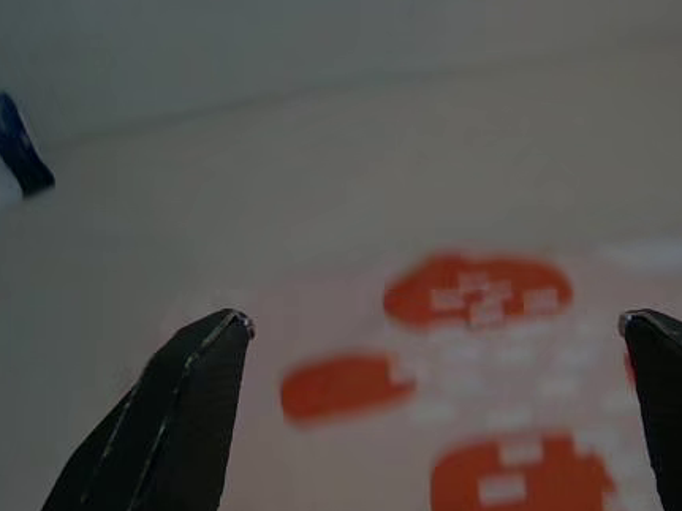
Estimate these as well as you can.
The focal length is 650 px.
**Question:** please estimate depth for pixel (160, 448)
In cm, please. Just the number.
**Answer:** 7.4

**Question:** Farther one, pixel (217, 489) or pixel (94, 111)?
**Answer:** pixel (94, 111)

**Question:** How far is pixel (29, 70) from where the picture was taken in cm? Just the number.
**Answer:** 89.1

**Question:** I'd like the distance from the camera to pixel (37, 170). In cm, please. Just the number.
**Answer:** 86.4

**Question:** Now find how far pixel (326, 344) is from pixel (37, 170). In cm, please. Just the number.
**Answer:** 70.1

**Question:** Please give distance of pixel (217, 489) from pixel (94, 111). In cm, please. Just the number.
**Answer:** 90.8

